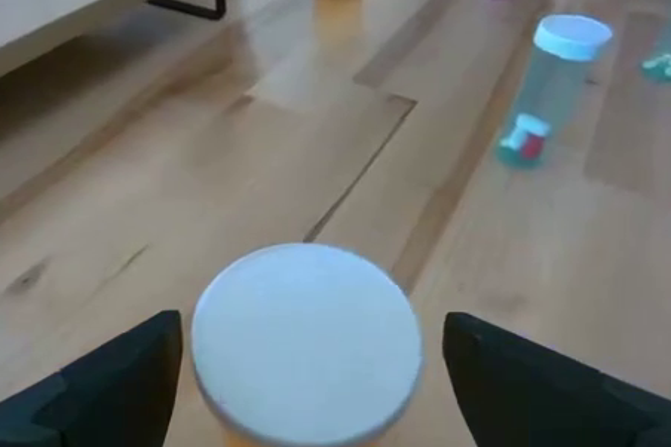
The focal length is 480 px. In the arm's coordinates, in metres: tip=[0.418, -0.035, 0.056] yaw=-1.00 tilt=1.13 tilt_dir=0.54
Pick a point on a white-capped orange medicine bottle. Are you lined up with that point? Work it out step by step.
White-capped orange medicine bottle: at (309, 366)
Spot straight below the gripper: (294, 430)
Error right in the image ≈ -0.003 m
Error up in the image ≈ -0.018 m (measured parallel to the ground, though from here the point appears above the landing spot)
Image right, in the arm's axes = (cos(yaw), sin(yaw)) = (cos(-1.00), sin(-1.00)) = (0.540, -0.841)
Image up, in the arm's axes = (-sin(yaw), cos(yaw)) = (0.841, 0.540)
Move = error right × image right + error up × image up = -0.003 × (0.540, -0.841) + (-0.018) × (0.841, 0.540) = (-0.017, -0.007) m
Goal = tip + move = (0.418, -0.035) + (-0.017, -0.007) = (0.401, -0.042) m
Distance to move = √((-0.017)² + (-0.007)²) = 0.018 m
Lined up (within 0.02 m)? 0.018 < 0.02, so yes
